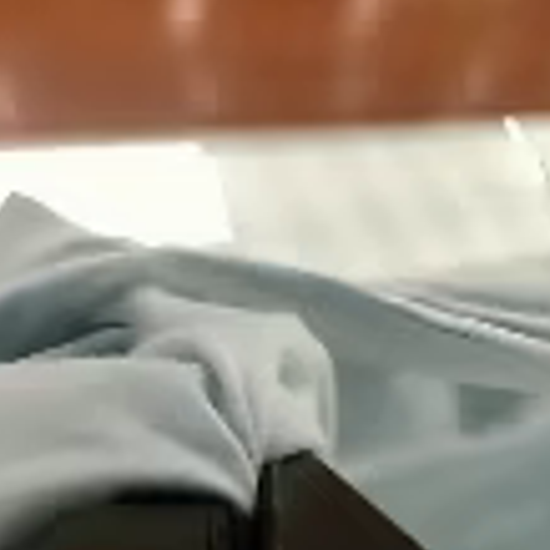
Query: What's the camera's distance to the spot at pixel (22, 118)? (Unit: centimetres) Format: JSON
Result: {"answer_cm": 81.4}
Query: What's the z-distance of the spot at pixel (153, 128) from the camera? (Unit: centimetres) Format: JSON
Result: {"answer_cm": 87.2}
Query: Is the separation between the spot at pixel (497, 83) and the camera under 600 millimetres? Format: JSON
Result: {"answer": false}
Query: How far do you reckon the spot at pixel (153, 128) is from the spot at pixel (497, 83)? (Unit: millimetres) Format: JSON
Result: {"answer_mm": 398}
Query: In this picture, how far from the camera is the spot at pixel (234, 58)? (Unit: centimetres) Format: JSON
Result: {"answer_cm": 96.8}
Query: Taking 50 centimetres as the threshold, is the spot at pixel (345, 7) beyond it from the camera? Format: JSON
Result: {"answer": true}
